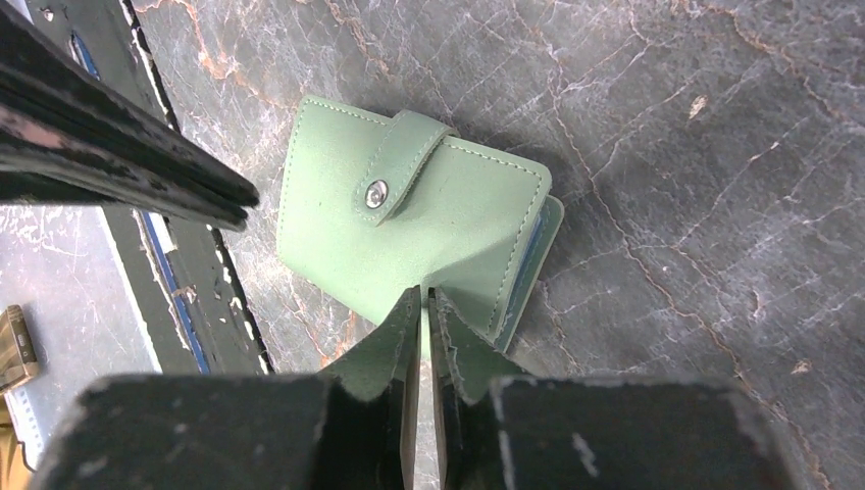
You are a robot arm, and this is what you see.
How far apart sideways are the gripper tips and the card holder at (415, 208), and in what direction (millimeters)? 3 millimetres left
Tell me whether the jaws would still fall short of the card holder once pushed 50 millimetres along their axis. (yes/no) no
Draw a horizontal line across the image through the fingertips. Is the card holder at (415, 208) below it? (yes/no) no
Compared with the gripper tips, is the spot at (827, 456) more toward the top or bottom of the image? bottom
